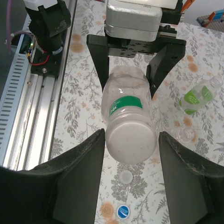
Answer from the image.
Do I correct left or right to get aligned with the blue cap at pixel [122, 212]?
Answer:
left
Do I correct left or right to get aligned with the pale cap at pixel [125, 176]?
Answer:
left
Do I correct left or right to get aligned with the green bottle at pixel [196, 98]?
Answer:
right
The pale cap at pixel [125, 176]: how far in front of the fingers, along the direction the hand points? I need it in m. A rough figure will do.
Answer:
The pale cap at pixel [125, 176] is 0.08 m ahead.
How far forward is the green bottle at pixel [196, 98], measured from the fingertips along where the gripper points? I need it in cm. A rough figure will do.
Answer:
Estimated 26 cm.
